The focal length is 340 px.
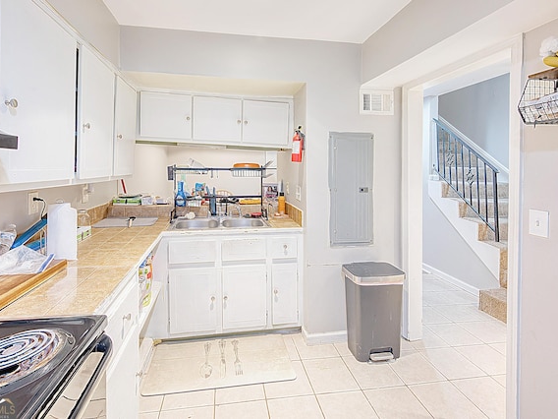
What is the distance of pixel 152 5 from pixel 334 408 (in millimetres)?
2778

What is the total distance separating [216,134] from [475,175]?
367cm

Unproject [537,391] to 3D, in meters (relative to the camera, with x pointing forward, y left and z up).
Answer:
(1.64, -1.23, -0.87)

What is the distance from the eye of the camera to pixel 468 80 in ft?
12.4

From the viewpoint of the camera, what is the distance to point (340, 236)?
2.83 metres

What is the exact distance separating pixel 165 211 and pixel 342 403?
2.26 meters

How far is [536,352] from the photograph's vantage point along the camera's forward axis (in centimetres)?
165

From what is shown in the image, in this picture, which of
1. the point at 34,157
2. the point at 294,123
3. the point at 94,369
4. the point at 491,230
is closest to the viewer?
the point at 94,369

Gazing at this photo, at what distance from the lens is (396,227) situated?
2.93 metres

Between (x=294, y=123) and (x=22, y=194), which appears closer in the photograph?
(x=22, y=194)

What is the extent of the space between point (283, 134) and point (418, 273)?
1711 millimetres

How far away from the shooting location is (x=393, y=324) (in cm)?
252

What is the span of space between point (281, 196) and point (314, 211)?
0.80 m

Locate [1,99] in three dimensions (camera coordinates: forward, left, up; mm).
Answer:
(1141, 972, 383)

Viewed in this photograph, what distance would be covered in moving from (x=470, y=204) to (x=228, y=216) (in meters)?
3.02

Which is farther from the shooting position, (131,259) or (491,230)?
(491,230)

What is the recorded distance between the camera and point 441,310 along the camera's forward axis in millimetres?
3481

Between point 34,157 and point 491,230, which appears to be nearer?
point 34,157

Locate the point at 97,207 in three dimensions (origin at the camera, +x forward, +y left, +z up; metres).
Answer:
(2.88, 1.59, 0.02)

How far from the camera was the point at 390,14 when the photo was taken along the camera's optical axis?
2.27m

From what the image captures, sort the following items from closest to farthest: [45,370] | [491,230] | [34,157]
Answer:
[45,370], [34,157], [491,230]

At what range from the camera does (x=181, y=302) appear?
266cm

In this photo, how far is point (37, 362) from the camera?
85 centimetres
